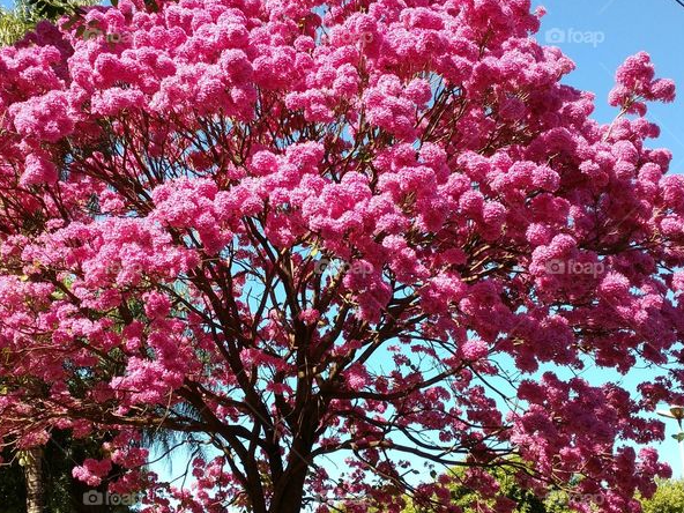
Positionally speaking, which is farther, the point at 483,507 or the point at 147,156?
the point at 483,507

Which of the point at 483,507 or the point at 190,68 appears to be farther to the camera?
the point at 483,507

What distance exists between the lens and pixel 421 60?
9408 mm

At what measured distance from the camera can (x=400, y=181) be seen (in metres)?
8.36

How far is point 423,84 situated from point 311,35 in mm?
2708

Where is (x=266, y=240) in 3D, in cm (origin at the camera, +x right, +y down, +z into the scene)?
(-95, -20, 1052)

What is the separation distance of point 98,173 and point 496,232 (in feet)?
16.8

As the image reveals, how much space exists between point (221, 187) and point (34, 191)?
2578 millimetres

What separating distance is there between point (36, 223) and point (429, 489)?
22.1ft

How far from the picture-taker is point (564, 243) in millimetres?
8652

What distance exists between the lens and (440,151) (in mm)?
8799

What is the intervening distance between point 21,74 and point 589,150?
6.80m

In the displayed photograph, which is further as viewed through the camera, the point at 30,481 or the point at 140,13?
the point at 30,481

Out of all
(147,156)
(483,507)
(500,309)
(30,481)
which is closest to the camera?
(500,309)

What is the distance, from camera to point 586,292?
30.6 ft

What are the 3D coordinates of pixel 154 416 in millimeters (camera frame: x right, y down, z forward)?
(-2356, 2005, 10540)

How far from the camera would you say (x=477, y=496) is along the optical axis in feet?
43.6

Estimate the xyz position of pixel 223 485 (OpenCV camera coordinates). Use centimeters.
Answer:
(-192, 371, 1368)

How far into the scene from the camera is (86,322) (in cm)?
920

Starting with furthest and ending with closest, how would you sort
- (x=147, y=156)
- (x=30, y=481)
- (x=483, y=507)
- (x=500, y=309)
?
(x=30, y=481), (x=483, y=507), (x=147, y=156), (x=500, y=309)

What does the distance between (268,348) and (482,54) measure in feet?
14.7

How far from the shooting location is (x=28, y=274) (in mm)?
10183

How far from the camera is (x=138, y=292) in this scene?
9.17 meters
